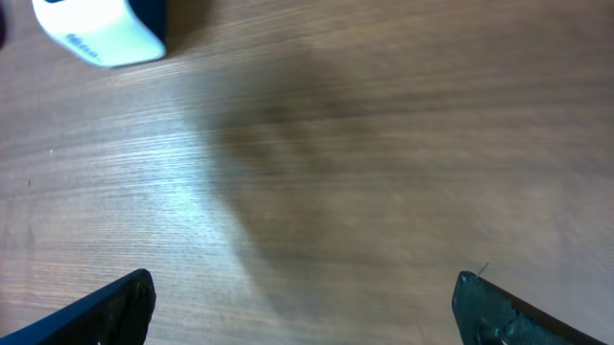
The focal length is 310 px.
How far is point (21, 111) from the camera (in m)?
0.336
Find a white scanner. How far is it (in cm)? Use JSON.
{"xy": [111, 30], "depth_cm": 23.9}
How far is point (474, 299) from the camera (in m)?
0.084
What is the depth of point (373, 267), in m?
0.202
